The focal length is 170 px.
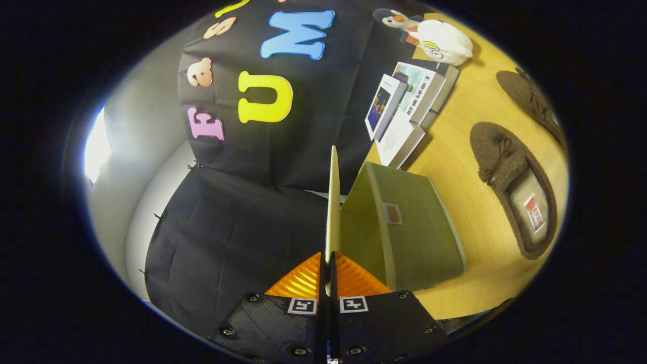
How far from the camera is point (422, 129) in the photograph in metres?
0.346

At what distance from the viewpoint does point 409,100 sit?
12.98 inches

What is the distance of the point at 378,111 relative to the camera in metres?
0.471

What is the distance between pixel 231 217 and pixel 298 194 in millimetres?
490

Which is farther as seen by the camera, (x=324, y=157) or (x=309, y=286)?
(x=324, y=157)

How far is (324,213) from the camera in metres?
1.054

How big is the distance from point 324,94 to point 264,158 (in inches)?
24.26

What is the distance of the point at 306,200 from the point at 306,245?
0.350 metres

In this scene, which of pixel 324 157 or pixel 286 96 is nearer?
pixel 286 96

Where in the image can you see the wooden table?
(470, 101)

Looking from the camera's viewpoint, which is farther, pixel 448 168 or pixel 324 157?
pixel 324 157

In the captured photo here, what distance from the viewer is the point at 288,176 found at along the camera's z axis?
1.139 m

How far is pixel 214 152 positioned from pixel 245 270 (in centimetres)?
98.3

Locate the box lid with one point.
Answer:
(332, 202)

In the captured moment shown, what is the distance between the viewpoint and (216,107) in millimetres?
722

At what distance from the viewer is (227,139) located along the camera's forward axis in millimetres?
923

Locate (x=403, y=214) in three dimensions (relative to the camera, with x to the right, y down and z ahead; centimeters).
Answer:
(11.6, 4.6, 23.5)

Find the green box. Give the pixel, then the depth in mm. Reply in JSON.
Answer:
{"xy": [414, 227], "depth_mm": 220}

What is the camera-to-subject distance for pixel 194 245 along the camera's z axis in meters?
0.719

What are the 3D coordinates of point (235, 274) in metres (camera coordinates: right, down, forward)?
(-0.506, 0.543, 0.685)
